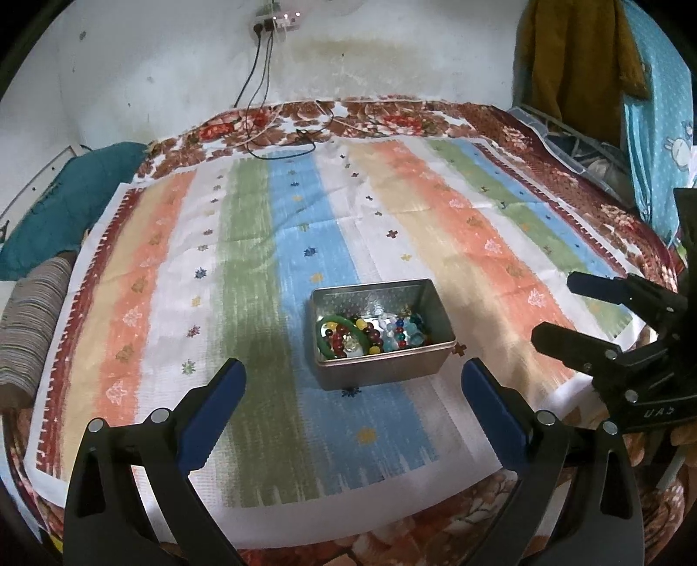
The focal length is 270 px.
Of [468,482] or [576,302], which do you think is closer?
[468,482]

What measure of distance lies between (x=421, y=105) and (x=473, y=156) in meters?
0.40

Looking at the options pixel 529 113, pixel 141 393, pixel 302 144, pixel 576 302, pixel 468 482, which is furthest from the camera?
pixel 529 113

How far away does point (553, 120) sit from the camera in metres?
0.80

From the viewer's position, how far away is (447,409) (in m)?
0.26

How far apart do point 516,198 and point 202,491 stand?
84.4cm

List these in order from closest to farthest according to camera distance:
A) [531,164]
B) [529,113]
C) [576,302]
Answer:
1. [576,302]
2. [531,164]
3. [529,113]

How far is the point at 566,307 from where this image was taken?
35.5 centimetres

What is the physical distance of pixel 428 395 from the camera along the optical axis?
0.885 feet

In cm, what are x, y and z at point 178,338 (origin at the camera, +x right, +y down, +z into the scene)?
(-23.7, 7.0, 30.4)

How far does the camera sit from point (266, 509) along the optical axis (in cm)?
17.8

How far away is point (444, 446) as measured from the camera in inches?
8.84

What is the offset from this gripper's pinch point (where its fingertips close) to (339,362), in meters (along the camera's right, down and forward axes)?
(-0.013, 0.034, 0.108)

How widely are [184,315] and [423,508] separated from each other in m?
0.38

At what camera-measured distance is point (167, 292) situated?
0.35 m

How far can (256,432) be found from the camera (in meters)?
0.23

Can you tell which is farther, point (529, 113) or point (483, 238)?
point (529, 113)

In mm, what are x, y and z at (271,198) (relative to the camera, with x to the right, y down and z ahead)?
(-173, -187, 526)

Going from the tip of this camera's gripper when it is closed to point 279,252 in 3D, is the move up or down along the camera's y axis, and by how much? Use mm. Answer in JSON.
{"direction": "up", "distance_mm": 91}

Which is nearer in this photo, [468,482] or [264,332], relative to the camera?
[468,482]

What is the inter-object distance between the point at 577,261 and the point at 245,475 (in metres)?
0.69

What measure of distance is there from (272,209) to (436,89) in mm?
984

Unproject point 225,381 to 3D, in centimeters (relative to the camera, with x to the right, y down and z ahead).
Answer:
(-4.9, 3.6, 9.1)

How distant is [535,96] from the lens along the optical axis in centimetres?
79.5

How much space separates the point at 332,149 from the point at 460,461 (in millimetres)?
758

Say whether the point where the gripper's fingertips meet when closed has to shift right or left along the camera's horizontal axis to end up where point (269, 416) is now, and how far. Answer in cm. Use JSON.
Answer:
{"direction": "left", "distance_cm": 8.8}

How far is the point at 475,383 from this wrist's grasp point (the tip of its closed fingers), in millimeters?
61
